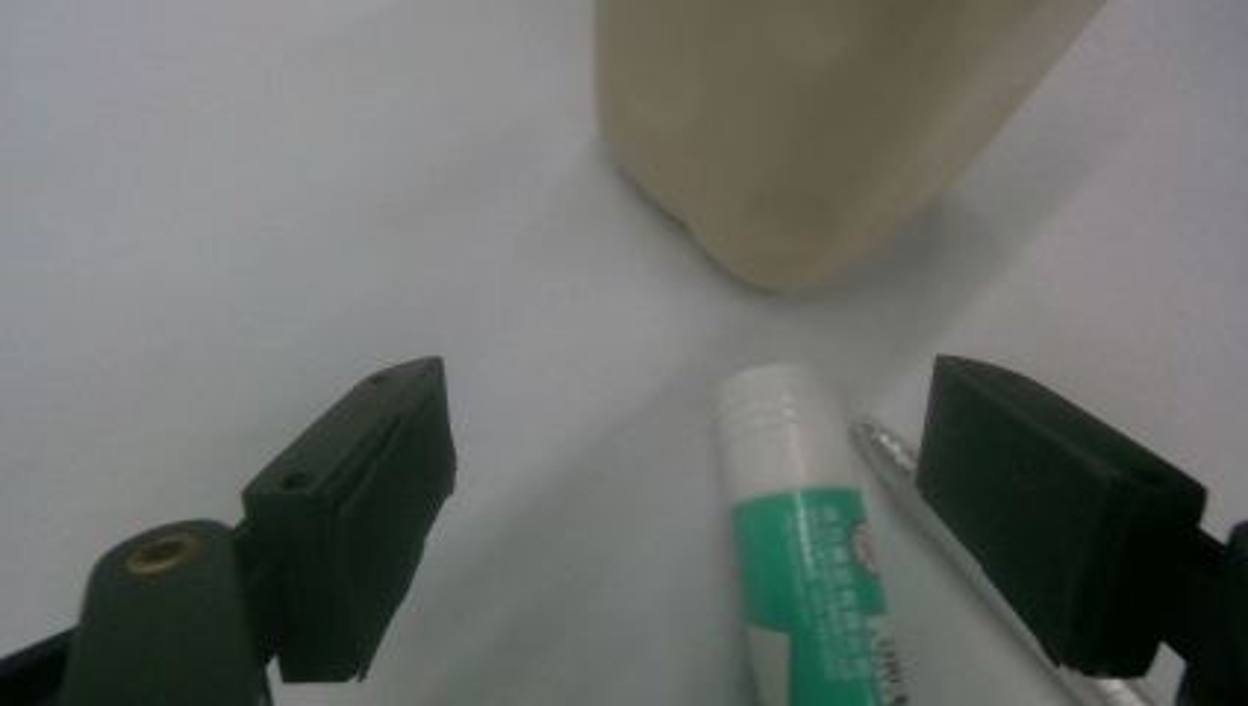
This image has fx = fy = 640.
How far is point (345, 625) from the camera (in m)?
0.066
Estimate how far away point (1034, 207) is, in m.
0.179
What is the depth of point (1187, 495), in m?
0.063
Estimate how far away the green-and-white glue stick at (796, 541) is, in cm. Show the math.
True size ≈ 2.4 cm
Edges: (738, 552), (868, 528)
Size in pixels = √((868 − 738)² + (552 − 528)²) = 132 px
Distance from the camera = focal length × true size / size in pixels = 640 × 2.4 / 132 = 11.6 cm
